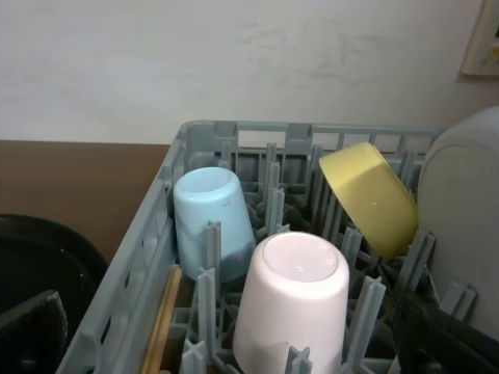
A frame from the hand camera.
Determine how far the end effector tips are from the yellow bowl near (368, 188). [cm] Reply in plain English.

Distance is 22.1 centimeters.

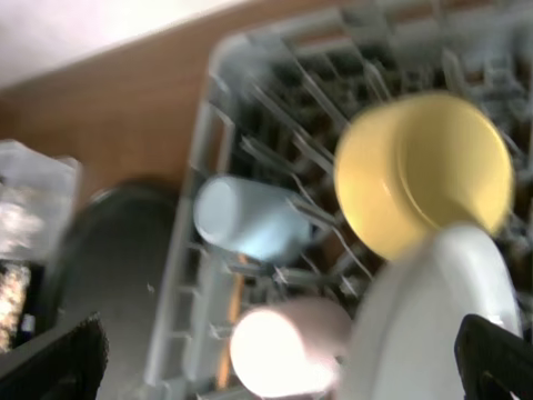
Determine how far the end effector tips are from the light blue cup near (249, 222). [cm] Reply in plain English.

Distance is 19.5 centimeters.

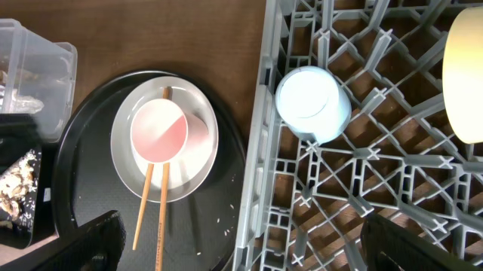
Determine how far the end effector tips are from the light blue cup near (312, 104). [cm] Reply in plain English.

Distance is 15.2 centimeters.

